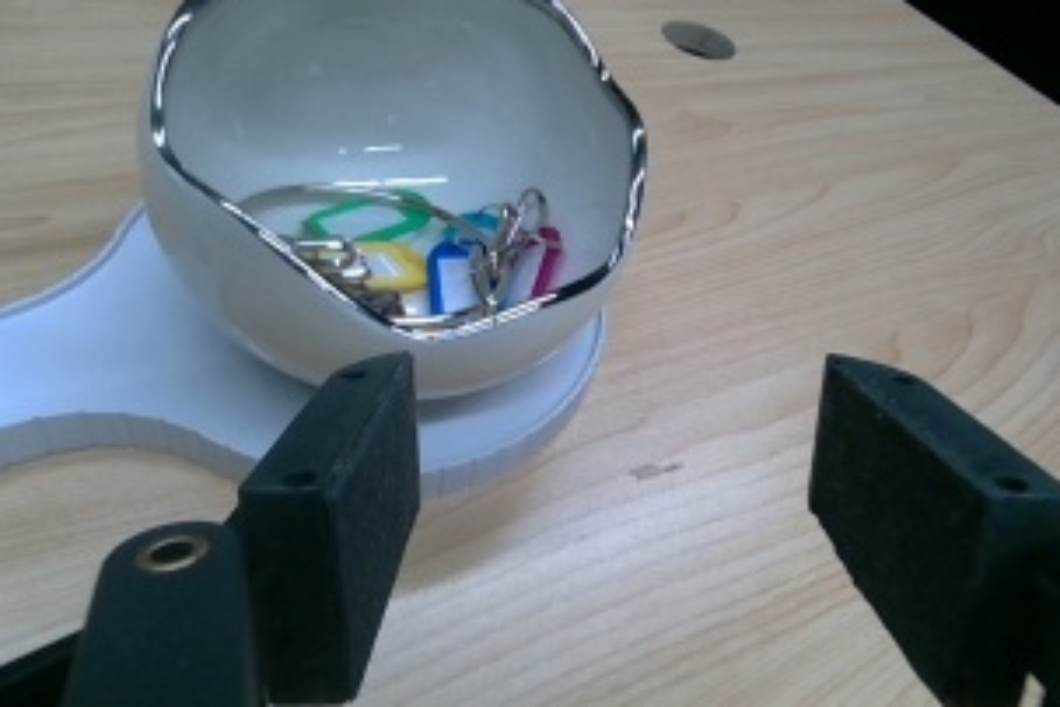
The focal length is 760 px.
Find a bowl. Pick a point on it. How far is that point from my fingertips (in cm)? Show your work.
Where the fingertips would meet: at (610, 418), depth: about 11.4 cm
Bowl: at (393, 155), depth: about 26.6 cm
Forward = object depth - fingertip depth = 26.6 - 11.4 = 15.2 cm
Right of the fingertips: about -6.3 cm
Down from the fingertips: about -8.2 cm
Total distance = sqrt(forward^2 + right^2 + down^2) = sqrt(15.2^2 + (-6.3)^2 + (-8.2)^2) = 18.4 cm
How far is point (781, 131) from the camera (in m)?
0.43
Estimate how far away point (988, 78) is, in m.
0.54
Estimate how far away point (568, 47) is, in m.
0.23
